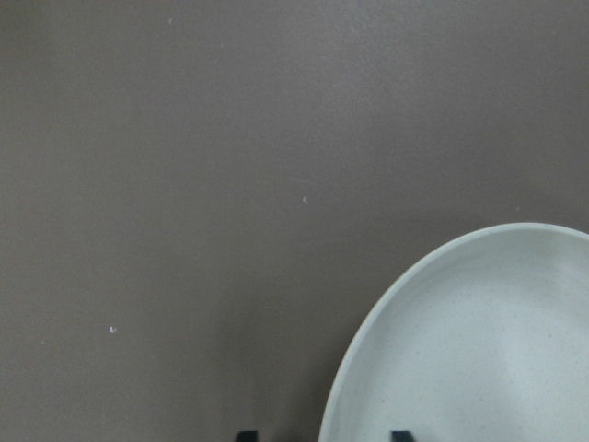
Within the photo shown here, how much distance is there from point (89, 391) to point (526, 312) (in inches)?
7.60

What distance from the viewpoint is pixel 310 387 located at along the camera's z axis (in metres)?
0.179

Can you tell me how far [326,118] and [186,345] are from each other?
11.9 centimetres

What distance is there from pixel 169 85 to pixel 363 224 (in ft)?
0.347

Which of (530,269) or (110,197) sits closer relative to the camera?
(110,197)

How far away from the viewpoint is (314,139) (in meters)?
0.199

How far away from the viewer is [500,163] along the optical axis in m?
0.224

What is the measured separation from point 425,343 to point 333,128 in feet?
0.351

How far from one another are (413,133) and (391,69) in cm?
3.5

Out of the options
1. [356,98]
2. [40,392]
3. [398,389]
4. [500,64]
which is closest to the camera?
[40,392]

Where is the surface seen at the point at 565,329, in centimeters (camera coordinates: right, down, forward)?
(13.1, 5.1, 20.6)

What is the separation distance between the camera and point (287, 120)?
0.649 ft

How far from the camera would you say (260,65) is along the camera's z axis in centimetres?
19.9

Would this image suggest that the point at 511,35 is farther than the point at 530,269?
Yes

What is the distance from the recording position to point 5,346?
154mm

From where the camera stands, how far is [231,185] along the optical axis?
186mm

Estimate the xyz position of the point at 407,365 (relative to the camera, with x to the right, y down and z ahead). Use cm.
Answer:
(4.9, 6.1, 18.6)

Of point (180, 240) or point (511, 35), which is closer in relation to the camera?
point (180, 240)

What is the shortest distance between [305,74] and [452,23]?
0.093 metres

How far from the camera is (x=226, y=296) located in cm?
17.7

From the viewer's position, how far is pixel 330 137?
0.662ft

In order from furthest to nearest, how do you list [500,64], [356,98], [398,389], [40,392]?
[500,64] > [356,98] > [398,389] > [40,392]

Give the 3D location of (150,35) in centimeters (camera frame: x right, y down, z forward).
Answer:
(-6.4, -8.3, 18.9)
